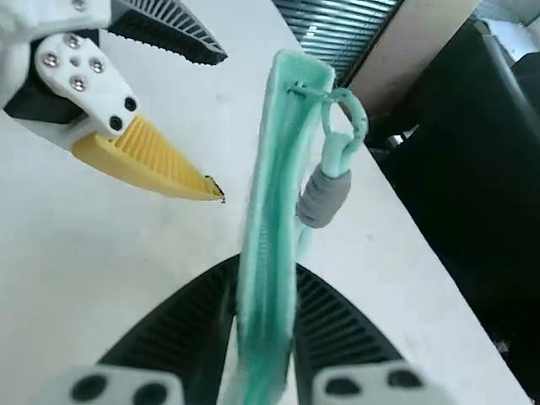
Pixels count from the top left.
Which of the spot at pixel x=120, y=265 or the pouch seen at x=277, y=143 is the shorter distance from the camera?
The pouch seen at x=277, y=143.

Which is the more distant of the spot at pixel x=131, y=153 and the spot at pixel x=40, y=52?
The spot at pixel x=131, y=153.

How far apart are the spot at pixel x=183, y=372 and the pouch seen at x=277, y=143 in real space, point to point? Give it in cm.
About 7.6 cm.

